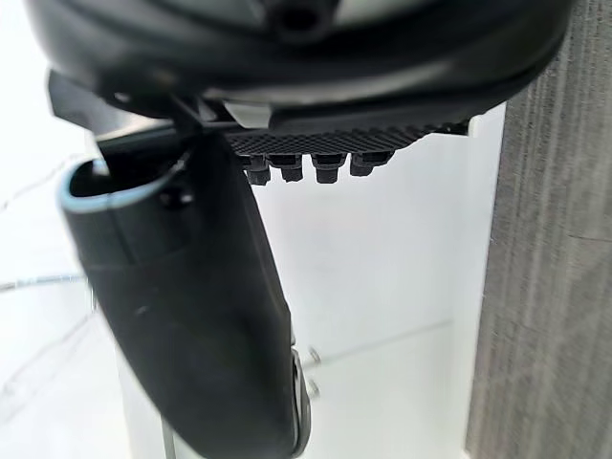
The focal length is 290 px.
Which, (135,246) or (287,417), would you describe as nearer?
(135,246)

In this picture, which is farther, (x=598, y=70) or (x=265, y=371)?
(x=598, y=70)

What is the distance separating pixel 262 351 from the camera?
0.065 m

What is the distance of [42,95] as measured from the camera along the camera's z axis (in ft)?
2.227

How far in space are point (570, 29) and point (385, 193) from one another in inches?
17.80

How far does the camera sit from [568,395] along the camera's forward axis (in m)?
0.560

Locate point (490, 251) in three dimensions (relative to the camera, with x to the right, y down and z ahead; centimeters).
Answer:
(42.2, 4.4, 68.0)

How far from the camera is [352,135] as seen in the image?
0.084 metres

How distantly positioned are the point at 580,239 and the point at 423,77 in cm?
67.6

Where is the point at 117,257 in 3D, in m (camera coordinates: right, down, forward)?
(-0.032, 0.004, 0.048)

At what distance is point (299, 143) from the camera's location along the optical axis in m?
0.086

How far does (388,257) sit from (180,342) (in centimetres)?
51.8

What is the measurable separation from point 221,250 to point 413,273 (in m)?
0.575

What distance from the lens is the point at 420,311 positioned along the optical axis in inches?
23.91

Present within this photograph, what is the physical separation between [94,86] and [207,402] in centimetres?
6.3

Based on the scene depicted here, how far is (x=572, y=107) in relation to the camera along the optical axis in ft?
1.708

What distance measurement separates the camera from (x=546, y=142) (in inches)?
22.15

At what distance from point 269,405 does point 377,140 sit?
0.254 ft

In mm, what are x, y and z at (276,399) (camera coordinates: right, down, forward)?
(-8, 39, 68)

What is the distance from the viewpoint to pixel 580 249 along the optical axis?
529 mm

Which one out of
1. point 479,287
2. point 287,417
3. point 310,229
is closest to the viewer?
point 287,417

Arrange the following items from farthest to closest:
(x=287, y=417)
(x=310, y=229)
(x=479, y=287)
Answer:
(x=479, y=287) > (x=310, y=229) > (x=287, y=417)
